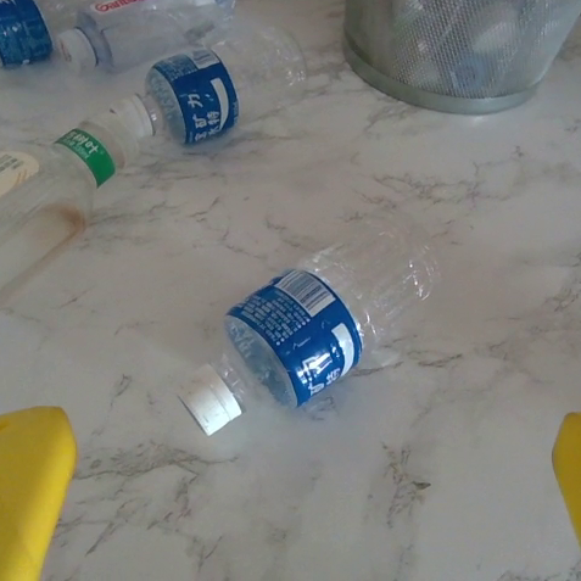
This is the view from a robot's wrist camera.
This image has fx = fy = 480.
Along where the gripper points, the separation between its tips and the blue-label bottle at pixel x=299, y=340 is 119 millimeters.
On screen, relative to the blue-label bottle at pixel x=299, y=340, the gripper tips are lower.
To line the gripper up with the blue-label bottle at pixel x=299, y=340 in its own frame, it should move 8 millimeters to the left and 63 millimeters down.
